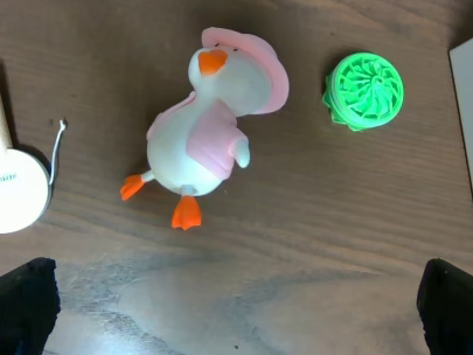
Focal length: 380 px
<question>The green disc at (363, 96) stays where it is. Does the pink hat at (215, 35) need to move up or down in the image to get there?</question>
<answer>down</answer>
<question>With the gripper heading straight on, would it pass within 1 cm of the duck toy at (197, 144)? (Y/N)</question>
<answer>N</answer>
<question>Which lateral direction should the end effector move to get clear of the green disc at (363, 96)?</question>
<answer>left</answer>
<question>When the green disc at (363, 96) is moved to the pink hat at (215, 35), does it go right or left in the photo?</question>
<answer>left</answer>
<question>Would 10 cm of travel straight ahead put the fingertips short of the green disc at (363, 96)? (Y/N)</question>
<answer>Y</answer>
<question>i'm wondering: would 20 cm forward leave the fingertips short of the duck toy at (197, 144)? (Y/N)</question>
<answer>N</answer>
